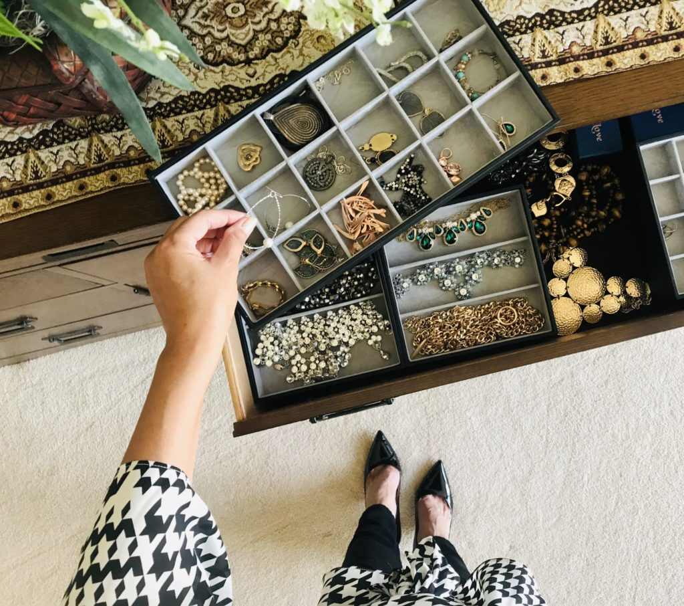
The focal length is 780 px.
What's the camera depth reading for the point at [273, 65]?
776 mm
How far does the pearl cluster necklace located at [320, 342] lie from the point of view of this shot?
881 mm
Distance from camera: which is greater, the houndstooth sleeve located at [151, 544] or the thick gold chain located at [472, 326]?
The thick gold chain
